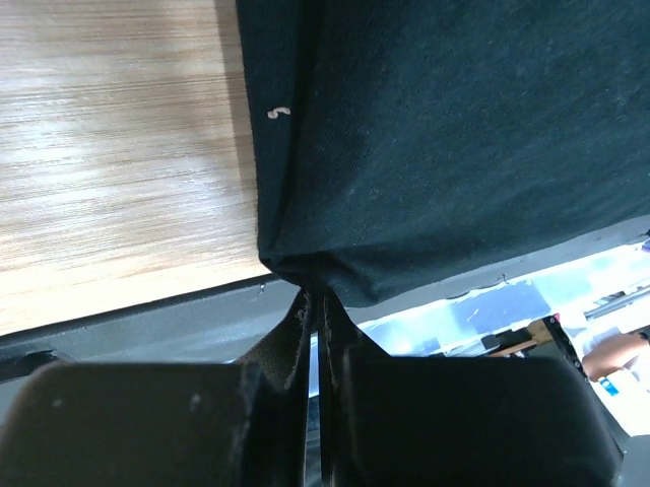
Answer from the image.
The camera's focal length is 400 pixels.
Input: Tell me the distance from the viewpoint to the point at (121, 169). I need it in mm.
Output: 86
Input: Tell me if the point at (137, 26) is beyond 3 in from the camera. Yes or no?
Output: no
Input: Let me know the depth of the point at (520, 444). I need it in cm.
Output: 3.0
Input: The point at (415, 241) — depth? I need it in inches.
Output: 6.6
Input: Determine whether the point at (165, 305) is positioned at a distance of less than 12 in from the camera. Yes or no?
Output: yes
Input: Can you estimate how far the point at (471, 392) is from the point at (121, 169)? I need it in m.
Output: 0.083
